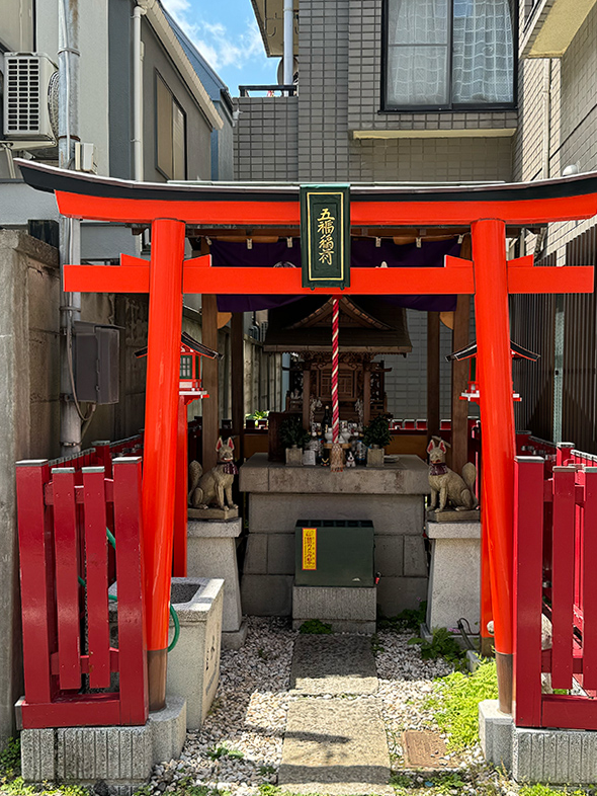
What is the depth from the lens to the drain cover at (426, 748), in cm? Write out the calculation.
Edges: (403, 748), (446, 748)
Physical size across the view ≈ 31.8 cm
Apparent size = 446 − 403 = 43 px
Focal length ≈ 740 px
Distance = focal length × physical size / apparent size = 740 × 31.8 / 43 = 547.3 cm
